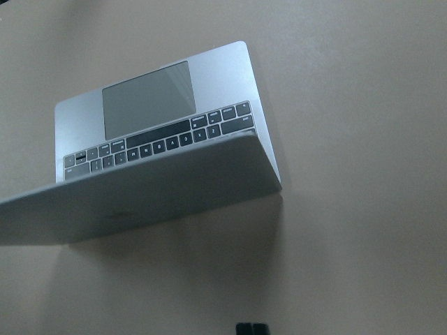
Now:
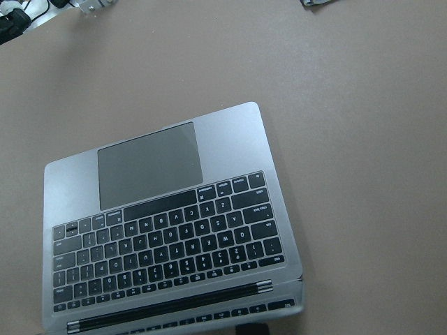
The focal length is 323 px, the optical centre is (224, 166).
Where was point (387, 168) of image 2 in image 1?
[359, 94]
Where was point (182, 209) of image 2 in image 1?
[178, 135]
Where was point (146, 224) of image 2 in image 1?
[146, 150]
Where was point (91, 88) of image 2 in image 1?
[95, 36]
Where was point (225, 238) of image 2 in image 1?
hidden
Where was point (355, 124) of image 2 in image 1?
[332, 58]
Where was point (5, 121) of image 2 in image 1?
[17, 68]
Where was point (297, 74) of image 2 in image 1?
[282, 15]
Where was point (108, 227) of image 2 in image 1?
[113, 154]
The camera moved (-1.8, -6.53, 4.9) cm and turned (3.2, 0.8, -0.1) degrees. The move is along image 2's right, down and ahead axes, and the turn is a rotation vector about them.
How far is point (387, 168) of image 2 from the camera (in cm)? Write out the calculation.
Same point in image 1: (359, 94)
Lens distortion: small
With the camera's turn undone = (359, 94) rotated by (-3.2, -0.8, 0.1) degrees = (352, 113)
Disparity in y = 113 - 168 = -55 px
Pixels from centre = 113 - 166 = -53 px
Depth = (focal length * move down - pixels from centre * move ahead) / disparity = (323 * (-6.53) - (-53) * 4.9) / (-55) = (-2109.19 - (-259.7)) / (-55) = -1849.49 / (-55) = 33.6 cm
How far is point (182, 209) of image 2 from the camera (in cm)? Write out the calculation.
Same point in image 1: (178, 135)
Lens distortion: small
With the camera's turn undone = (178, 135) rotated by (-3.2, -0.8, 0.1) degrees = (174, 153)
Disparity in y = 153 - 209 = -56 px
Pixels from centre = 153 - 166 = -13 px
Depth = (focal length * move down - pixels from centre * move ahead) / disparity = (323 * (-6.53) - (-13) * 4.9) / (-56) = (-2109.19 - (-63.7)) / (-56) = -2045.49 / (-56) = 36.5 cm
